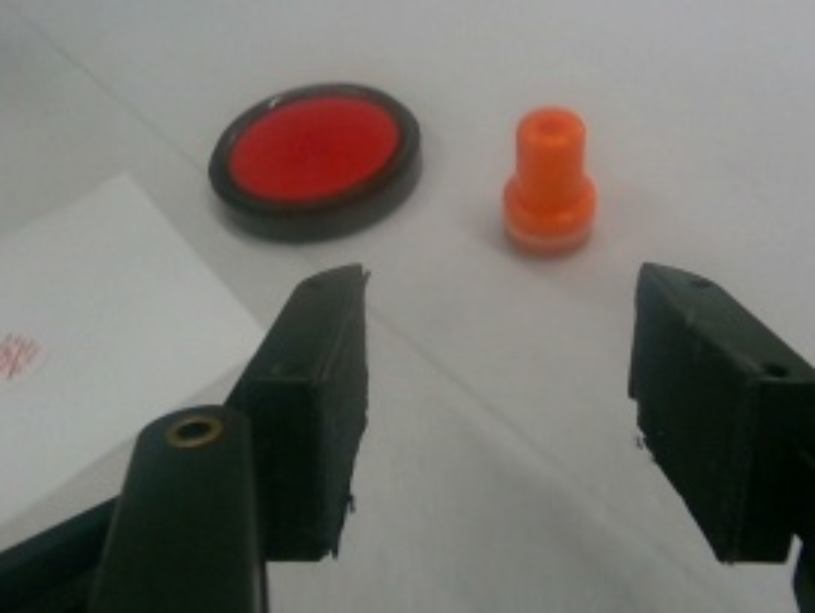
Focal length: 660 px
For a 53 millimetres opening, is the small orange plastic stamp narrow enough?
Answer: yes
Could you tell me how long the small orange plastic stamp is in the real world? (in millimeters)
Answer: 40 millimetres
